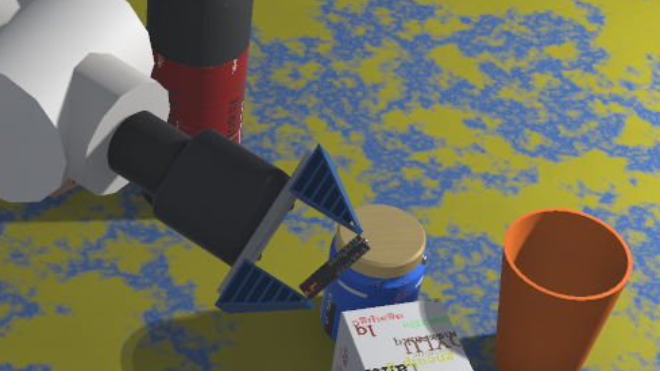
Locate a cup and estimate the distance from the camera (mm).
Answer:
(545, 320), 1113 mm

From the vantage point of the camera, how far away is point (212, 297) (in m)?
1.211

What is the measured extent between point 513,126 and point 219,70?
32.5cm

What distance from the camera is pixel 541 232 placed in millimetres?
1164

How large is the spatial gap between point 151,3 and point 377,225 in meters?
0.224

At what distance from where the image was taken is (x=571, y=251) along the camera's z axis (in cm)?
117.3

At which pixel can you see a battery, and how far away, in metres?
(335, 266), 0.895 metres

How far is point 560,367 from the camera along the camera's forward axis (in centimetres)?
115.3

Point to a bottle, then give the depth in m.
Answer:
(201, 14), 1.144 m

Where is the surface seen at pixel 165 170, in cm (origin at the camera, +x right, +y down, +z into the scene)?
(-9.3, -0.8, 92.2)

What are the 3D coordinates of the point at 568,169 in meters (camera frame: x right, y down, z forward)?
(0.200, -0.014, 1.364)

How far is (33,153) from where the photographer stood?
3.079 ft

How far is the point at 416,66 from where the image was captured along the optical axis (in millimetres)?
1445

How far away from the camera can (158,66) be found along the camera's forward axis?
3.884 feet

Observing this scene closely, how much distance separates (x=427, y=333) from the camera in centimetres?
110.8
